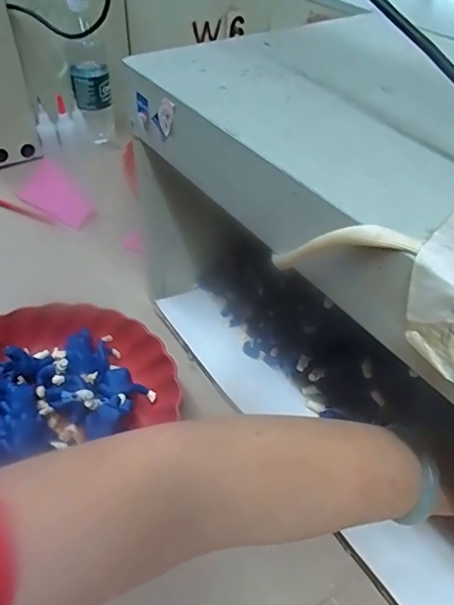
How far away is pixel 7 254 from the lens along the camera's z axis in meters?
0.748

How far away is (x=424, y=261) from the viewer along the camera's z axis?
0.219 meters

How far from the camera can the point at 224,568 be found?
0.354 meters

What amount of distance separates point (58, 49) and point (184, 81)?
521 millimetres

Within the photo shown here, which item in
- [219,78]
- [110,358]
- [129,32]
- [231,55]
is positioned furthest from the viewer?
[129,32]

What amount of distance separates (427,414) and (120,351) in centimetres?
29.8

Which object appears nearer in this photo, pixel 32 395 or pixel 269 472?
pixel 269 472

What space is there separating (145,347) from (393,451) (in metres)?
0.268

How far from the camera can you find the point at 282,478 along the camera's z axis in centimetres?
27.3

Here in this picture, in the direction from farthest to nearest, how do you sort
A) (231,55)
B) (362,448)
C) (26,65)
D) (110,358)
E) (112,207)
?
(26,65)
(112,207)
(110,358)
(231,55)
(362,448)

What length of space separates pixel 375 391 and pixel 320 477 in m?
0.181

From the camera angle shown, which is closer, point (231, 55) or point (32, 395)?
point (231, 55)

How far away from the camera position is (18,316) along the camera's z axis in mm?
494

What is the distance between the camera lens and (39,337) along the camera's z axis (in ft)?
1.630

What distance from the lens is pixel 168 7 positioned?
82.6 centimetres

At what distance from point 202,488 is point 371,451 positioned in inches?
4.53

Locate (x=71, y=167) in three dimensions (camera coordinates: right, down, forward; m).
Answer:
(-0.278, -0.241, 0.864)

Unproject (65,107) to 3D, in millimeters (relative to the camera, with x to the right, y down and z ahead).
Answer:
(-263, -318, 787)

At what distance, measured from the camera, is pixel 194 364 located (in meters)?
0.521

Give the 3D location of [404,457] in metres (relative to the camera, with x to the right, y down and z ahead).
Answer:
(0.115, 0.101, 0.316)

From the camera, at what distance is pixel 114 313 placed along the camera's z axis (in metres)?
0.500

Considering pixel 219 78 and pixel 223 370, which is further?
pixel 223 370

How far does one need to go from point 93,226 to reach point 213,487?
1.594 feet
